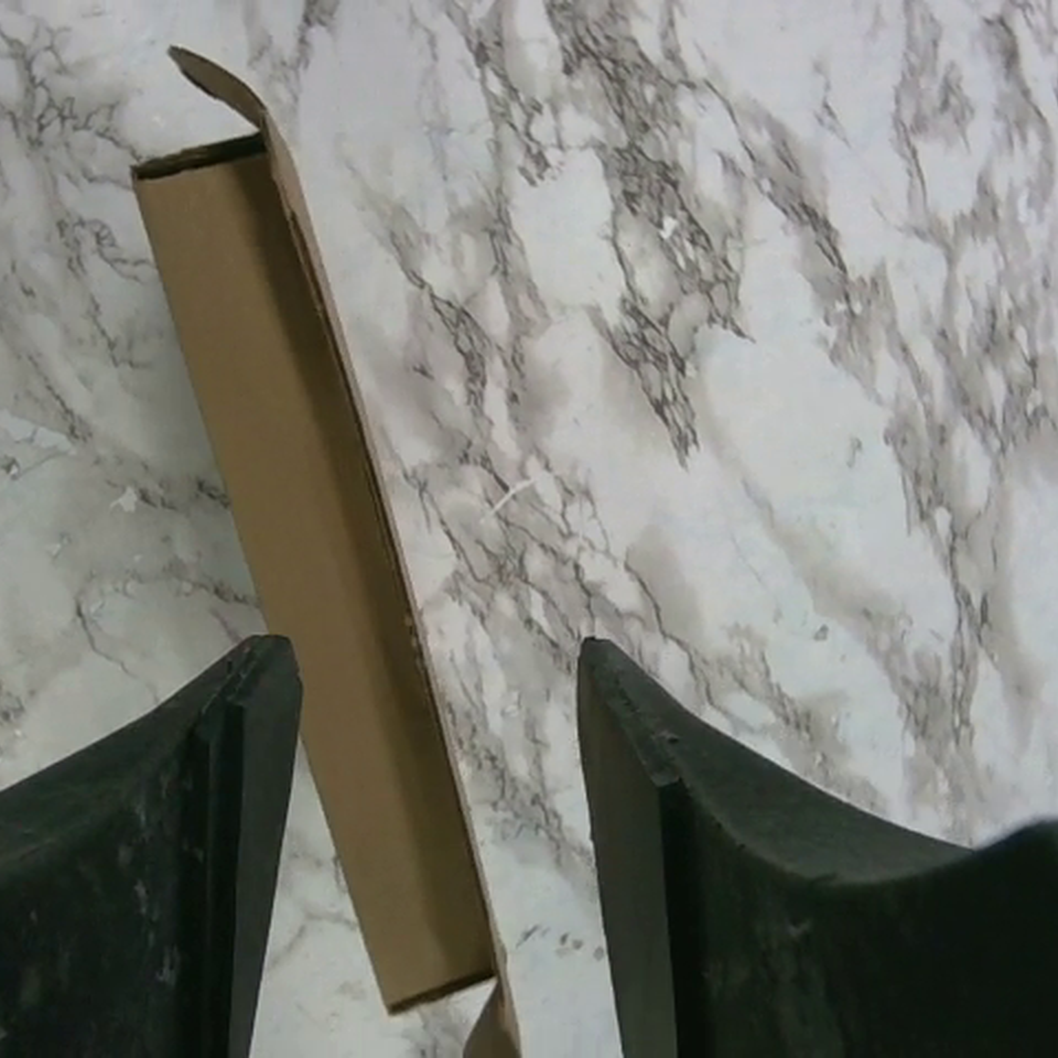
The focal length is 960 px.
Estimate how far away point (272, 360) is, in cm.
19.8
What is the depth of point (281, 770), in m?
0.13
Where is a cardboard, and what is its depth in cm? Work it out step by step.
Location: (219, 192)
Endpoints: (243, 542), (385, 501)
Size in pixels = sqrt((385 - 243)^2 + (542 - 501)^2) = 148 px
Physical size: about 3.2 cm
Distance = focal length * physical size / size in pixels = 960 * 3.2 / 148 = 20.8 cm
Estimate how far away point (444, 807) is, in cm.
22.5
